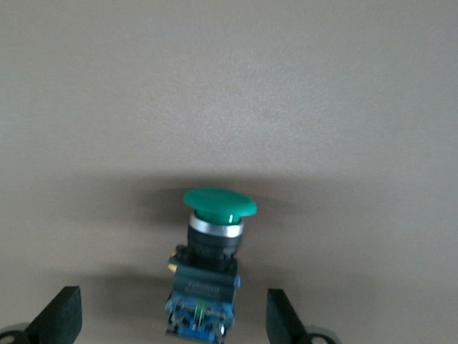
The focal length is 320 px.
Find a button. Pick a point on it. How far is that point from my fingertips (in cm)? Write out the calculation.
Where the fingertips would meet: pixel (177, 296), depth ≈ 16.4 cm
Button: pixel (208, 258), depth ≈ 16.1 cm
Forward = object depth - fingertip depth = 16.1 - 16.4 = -0.3 cm
Right of the fingertips ≈ 1.6 cm
Down from the fingertips ≈ -2.1 cm
Distance = √(forward² + right² + down²) = √((-0.3)² + 1.6² + (-2.1)²) = 2.7 cm
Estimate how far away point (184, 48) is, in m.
0.179
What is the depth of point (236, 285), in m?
0.164
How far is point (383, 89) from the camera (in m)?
0.170
